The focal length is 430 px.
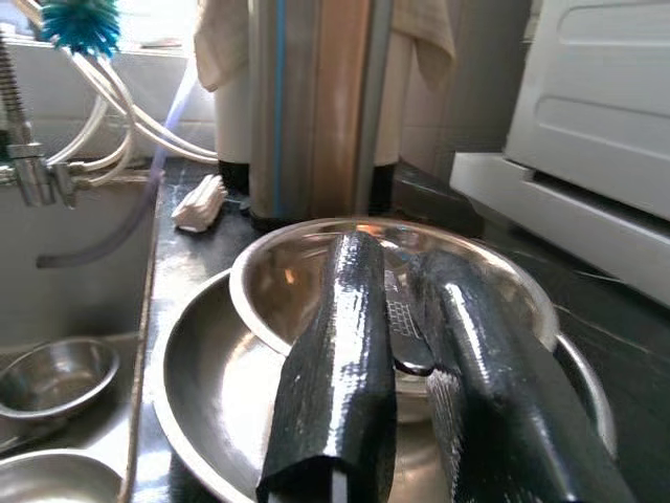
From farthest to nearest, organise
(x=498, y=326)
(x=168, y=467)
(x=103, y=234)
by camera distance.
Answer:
(x=103, y=234)
(x=168, y=467)
(x=498, y=326)

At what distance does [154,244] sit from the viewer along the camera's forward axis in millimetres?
332

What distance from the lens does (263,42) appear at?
320 millimetres

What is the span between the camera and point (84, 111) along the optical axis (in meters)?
0.476

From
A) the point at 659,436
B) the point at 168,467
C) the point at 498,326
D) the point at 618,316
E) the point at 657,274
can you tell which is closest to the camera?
the point at 498,326

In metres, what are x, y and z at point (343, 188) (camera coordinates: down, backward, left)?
(-0.049, -0.363, -0.007)

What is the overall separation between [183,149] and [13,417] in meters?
0.323

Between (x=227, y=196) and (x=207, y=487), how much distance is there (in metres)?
0.337

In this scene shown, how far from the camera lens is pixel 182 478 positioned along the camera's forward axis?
156 mm

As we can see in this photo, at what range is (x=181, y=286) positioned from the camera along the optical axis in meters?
0.276

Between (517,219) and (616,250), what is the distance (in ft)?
0.409

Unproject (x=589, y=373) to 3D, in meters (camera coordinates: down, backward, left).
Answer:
(0.058, -0.187, -0.115)

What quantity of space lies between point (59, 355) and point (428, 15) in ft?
1.839

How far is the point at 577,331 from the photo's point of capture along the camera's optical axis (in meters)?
0.278

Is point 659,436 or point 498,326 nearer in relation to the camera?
point 498,326

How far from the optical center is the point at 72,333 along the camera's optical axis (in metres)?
0.543

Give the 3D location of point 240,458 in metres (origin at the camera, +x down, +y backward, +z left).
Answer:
(0.081, -0.157, 0.036)

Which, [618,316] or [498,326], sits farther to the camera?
[618,316]

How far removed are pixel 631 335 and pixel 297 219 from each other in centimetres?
26.1

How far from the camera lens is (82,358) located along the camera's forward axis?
19.28 inches

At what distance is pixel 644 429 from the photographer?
0.205m

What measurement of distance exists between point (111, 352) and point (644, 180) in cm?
58.8
